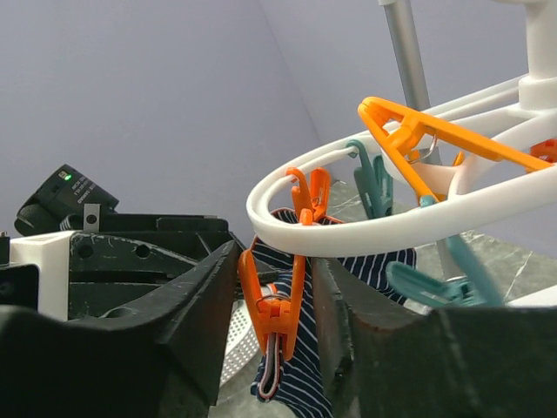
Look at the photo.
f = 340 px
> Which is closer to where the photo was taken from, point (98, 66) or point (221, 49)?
point (98, 66)
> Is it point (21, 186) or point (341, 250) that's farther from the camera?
point (21, 186)
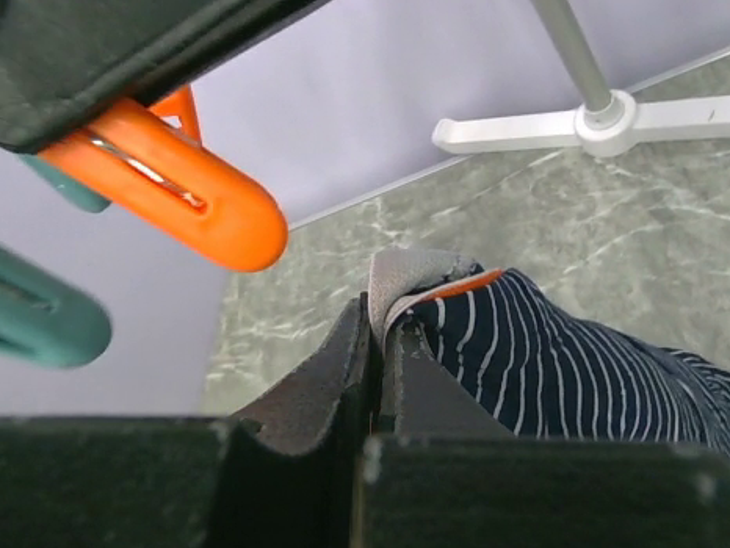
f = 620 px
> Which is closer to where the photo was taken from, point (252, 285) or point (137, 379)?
point (137, 379)
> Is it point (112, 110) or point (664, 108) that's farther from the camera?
point (664, 108)
